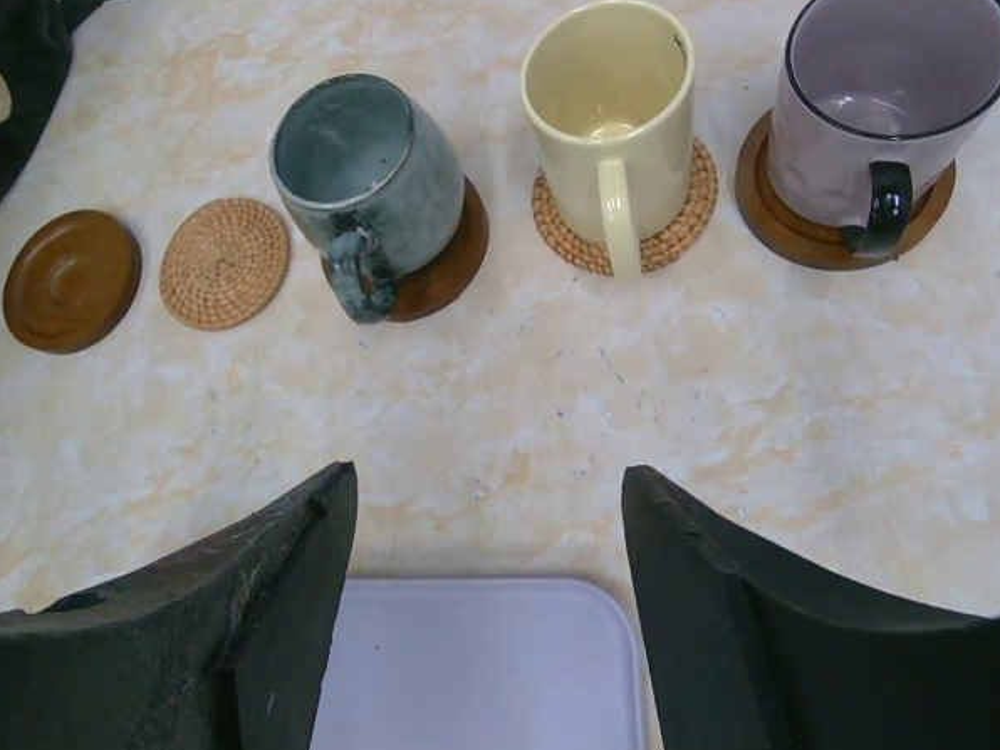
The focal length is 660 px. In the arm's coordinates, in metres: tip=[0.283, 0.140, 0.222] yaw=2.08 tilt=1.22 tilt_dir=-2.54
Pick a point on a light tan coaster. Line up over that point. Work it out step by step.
Light tan coaster: at (225, 264)
Spot straight below the gripper: (597, 559)
Gap right in the image ≈ -0.238 m
Gap up in the image ≈ 0.196 m
Image right, in the arm's axes = (cos(yaw), sin(yaw)) = (cos(2.08), sin(2.08)) = (-0.487, 0.873)
Image up, in the arm's axes = (-sin(yaw), cos(yaw)) = (-0.873, -0.487)
Move = gap right × image right + gap up × image up = -0.238 × (-0.487, 0.873) + 0.196 × (-0.873, -0.487) = (-0.055, -0.303) m
Target = tip + move = (0.283, 0.140) + (-0.055, -0.303) = (0.228, -0.163) m
Length of the move = √((-0.055)² + (-0.303)²) = 0.308 m
Lined up before moving (within 0.02 m)? 0.308 ≥ 0.02, so no
